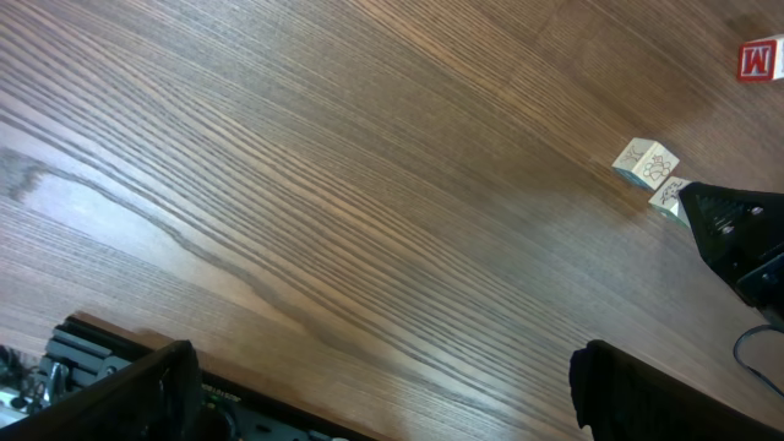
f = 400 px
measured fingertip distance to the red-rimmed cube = 40.1 centimeters
